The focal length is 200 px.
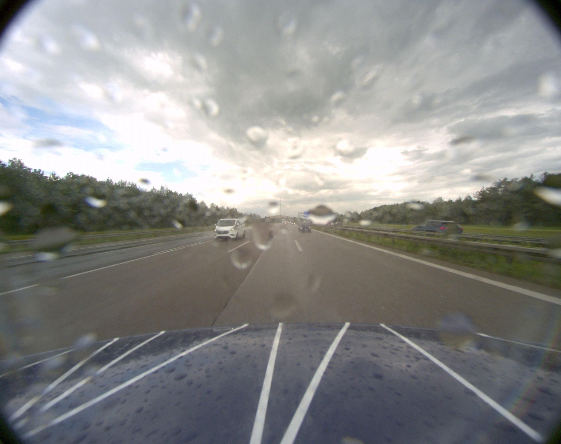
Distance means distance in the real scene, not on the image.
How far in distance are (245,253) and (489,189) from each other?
6775cm

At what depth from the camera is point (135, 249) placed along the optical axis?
539 inches

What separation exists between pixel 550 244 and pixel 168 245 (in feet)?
67.3

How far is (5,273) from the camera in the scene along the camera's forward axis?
7.38 m

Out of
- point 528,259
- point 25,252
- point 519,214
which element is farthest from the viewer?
point 519,214

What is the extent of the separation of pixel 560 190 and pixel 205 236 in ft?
205

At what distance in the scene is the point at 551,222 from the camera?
145 feet

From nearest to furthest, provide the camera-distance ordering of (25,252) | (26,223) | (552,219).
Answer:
(25,252), (26,223), (552,219)

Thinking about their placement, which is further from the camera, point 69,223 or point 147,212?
point 147,212

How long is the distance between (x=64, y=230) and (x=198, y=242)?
19.8 meters

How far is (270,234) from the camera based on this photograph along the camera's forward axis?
79.9 ft

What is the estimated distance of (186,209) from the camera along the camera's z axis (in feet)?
169

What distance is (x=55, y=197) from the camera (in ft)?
80.7

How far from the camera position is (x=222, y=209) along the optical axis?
79989 millimetres

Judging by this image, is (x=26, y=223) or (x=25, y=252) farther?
(x=26, y=223)

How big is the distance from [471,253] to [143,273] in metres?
11.1

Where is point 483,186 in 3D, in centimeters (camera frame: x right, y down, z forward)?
(6015, -1108, 5875)

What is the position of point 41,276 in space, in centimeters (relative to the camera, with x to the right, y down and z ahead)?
(-819, 180, 672)

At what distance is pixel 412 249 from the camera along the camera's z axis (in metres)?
9.41

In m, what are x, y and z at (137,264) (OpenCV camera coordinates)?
(-6.22, 1.73, 8.49)

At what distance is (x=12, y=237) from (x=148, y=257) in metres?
19.1

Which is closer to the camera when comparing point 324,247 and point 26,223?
point 324,247

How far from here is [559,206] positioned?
118 ft
